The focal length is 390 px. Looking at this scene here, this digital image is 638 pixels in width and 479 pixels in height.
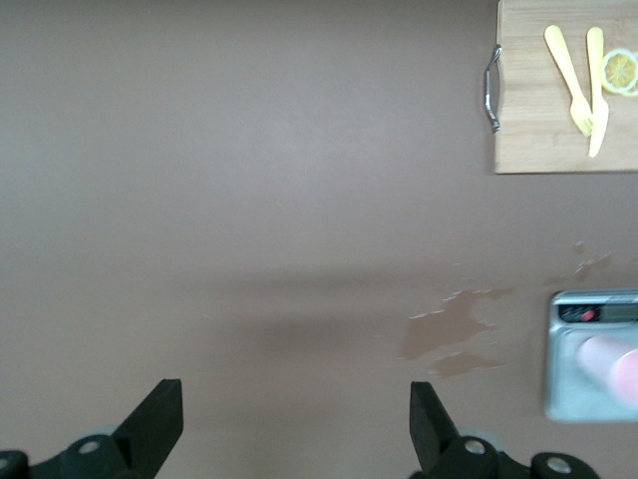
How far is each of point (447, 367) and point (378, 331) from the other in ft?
0.407

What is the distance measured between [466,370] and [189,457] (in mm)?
460

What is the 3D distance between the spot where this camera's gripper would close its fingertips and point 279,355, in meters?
0.448

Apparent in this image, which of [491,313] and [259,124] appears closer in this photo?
[259,124]

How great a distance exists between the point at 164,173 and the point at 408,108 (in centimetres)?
36.4

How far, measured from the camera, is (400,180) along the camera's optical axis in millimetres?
565

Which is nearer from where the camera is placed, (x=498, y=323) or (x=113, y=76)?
(x=113, y=76)

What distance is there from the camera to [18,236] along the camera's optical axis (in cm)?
56.8

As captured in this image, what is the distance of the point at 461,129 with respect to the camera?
1.828ft

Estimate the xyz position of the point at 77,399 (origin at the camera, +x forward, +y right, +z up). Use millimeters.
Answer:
(599, -383, -243)

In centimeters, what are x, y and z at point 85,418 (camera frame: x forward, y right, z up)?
(60.3, -37.3, -27.5)

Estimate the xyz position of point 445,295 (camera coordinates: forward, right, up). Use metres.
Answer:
(0.587, 0.187, -0.079)

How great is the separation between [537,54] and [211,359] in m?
0.654

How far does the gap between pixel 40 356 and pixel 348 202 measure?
529 millimetres

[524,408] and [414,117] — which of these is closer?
[414,117]

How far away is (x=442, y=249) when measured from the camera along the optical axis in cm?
57.9

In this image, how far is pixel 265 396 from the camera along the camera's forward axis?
0.603 metres

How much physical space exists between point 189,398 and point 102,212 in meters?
0.314

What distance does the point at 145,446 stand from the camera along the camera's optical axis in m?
0.119

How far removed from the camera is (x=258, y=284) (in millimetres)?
582

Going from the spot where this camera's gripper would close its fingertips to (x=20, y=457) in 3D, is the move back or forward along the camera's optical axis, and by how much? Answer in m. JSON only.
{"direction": "back", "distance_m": 0.066}

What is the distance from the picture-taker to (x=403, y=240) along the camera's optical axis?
57.6 centimetres

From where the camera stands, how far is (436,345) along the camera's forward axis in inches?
23.50

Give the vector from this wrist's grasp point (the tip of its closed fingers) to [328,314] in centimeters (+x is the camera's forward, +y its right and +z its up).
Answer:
(42.4, 2.0, -4.5)

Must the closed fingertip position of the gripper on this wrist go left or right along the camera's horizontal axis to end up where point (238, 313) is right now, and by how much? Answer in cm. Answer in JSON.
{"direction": "left", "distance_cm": 11.6}
